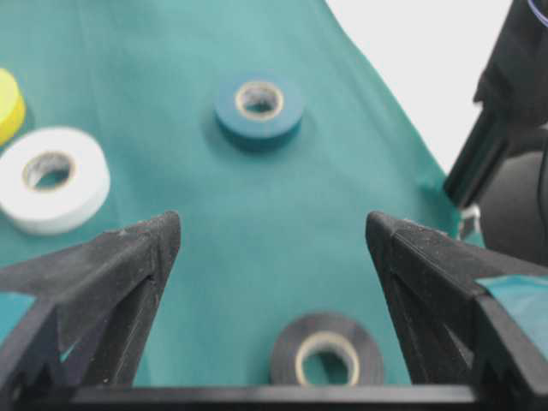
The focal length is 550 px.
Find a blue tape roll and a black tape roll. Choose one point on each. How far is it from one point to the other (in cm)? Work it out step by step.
Blue tape roll: pixel (259, 106), depth ≈ 44.7 cm
Black tape roll: pixel (322, 331), depth ≈ 32.9 cm
Difference across the image ≈ 16.1 cm
Depth difference = 44.7 - 32.9 = 11.8 cm
Straight-line distance = √(difference across the image² + depth difference²) = √(16.1² + 11.8²) = 20.0 cm
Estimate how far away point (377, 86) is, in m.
0.466
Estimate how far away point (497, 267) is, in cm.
10.5
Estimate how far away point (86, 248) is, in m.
0.124
